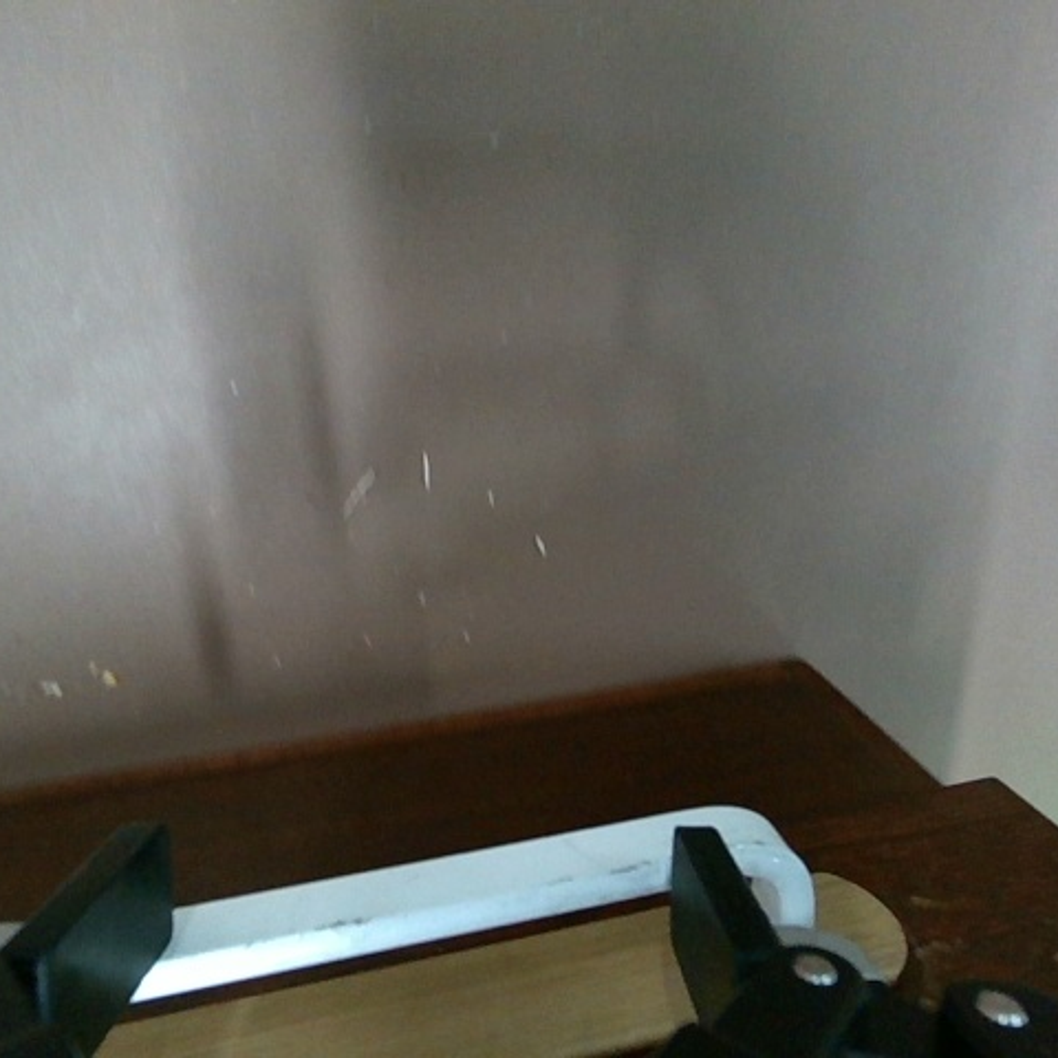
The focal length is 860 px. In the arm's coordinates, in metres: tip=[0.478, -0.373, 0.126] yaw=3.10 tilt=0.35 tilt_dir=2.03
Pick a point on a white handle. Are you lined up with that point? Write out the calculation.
White handle: at (450, 900)
Spot straight below the gripper: (375, 576)
Offset right in the image ~ 0.006 m
Offset up in the image ~ -0.013 m
Image right, in the arm's axes = (cos(yaw), sin(yaw)) = (cos(3.10), sin(3.10)) = (-0.999, 0.042)
Image up, in the arm's axes = (-sin(yaw), cos(yaw)) = (-0.042, -0.999)
Move = offset right * image right + offset up * image up = 0.006 * (-0.999, 0.042) + (-0.013) * (-0.042, -0.999) = (-0.005, 0.013) m
Goal = tip + move = (0.478, -0.373) + (-0.005, 0.013) = (0.473, -0.360) m
Distance to move = sqrt((-0.005)**2 + 0.013**2) = 0.014 m
Lined up (within 0.02 m)? 0.014 < 0.02, so yes
